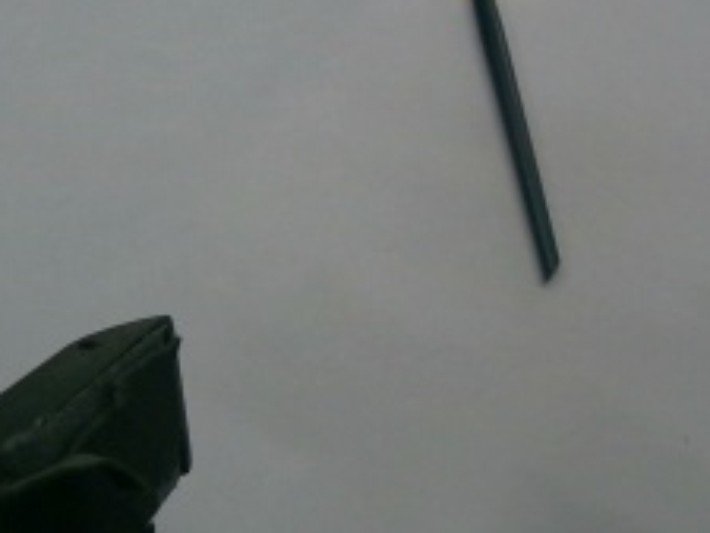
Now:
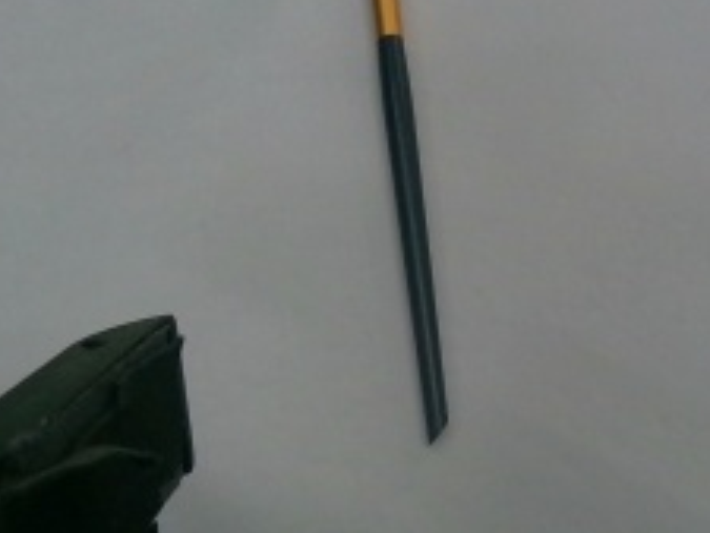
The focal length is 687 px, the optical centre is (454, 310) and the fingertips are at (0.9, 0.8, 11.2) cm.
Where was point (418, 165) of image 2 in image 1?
[521, 104]
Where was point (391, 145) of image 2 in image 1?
[495, 82]
